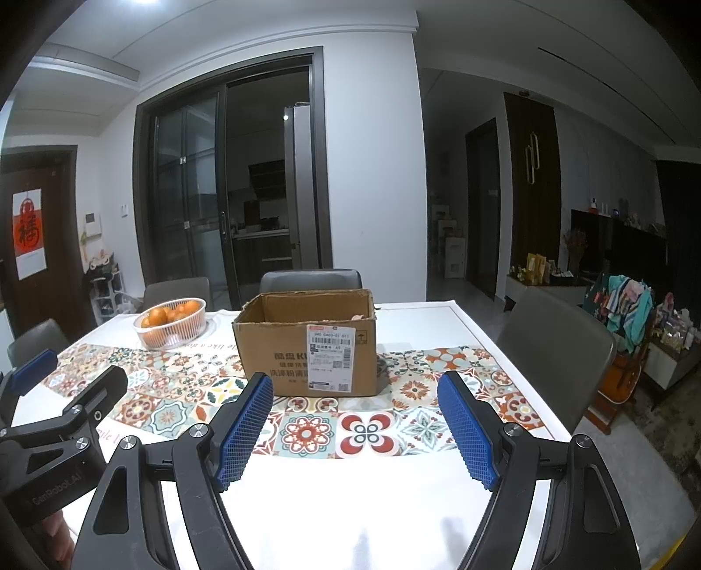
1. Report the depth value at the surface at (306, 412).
Roughly 1.4 ft.
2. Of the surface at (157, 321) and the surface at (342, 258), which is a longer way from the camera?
The surface at (342, 258).
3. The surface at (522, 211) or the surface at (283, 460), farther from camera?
The surface at (522, 211).
